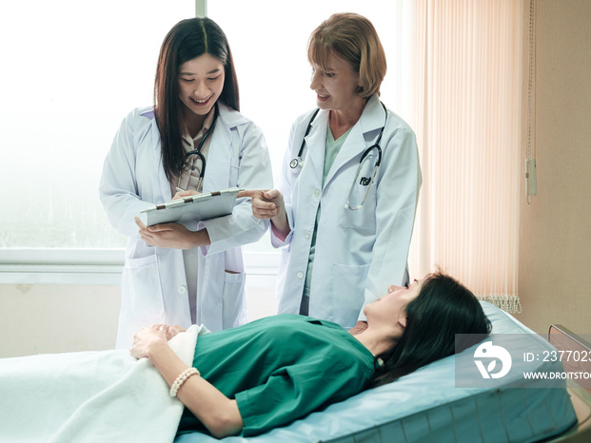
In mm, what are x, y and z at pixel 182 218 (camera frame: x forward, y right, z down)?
(1703, -353, -10)

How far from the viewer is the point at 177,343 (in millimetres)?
1450

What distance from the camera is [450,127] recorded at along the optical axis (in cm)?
268

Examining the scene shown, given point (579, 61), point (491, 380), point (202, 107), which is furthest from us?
point (579, 61)

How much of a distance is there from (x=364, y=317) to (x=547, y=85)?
1.77 meters

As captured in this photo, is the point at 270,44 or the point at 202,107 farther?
the point at 270,44

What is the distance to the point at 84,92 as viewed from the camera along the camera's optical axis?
9.92 feet

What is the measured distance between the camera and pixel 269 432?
1.19m

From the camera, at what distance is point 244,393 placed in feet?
4.03

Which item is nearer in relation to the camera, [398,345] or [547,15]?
[398,345]

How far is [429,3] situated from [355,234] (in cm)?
146

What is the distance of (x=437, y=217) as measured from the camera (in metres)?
2.70

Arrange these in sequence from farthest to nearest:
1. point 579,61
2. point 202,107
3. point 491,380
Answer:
point 579,61, point 202,107, point 491,380

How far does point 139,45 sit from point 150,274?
1.61 m

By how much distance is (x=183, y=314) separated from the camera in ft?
6.16

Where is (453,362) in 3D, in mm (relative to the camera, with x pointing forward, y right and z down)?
(1344, 392, 350)

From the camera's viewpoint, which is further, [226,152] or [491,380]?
[226,152]

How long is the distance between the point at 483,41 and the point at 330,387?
2.05 metres

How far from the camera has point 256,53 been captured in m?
2.90

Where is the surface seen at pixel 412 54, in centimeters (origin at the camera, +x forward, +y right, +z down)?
(267, 57, -82)

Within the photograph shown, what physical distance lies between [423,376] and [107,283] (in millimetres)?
2103

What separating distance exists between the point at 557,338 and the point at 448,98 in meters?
1.39

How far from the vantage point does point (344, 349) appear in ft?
4.31
